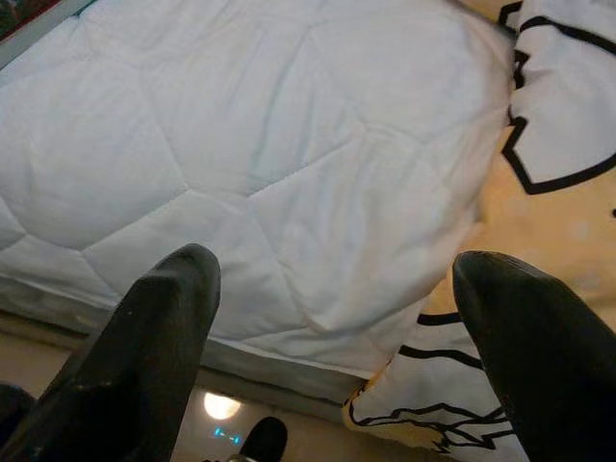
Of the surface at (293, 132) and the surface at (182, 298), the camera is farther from the surface at (293, 132).
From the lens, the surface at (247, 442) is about 0.693 meters away.
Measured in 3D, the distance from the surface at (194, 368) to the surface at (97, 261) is 0.207 meters.
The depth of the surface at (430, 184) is 0.231 meters.
